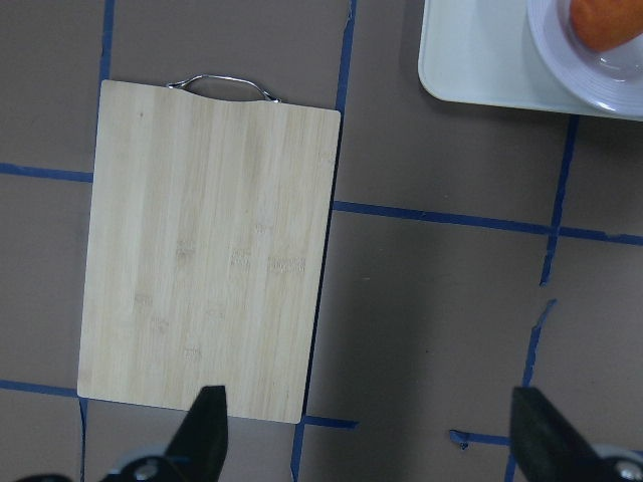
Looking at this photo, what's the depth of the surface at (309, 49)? Depth: 46.8 centimeters.
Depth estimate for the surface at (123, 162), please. The depth is 47.4 centimeters.
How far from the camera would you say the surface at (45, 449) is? That's 51.9 centimeters.
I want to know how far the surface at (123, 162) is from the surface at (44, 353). Around 22.9 centimeters.
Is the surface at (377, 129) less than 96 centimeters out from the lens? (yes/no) yes
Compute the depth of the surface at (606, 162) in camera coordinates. About 48.1 centimeters from the camera.
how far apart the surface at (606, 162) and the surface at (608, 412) About 27.2 centimeters.
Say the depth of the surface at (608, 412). Close to 50.8 centimeters.
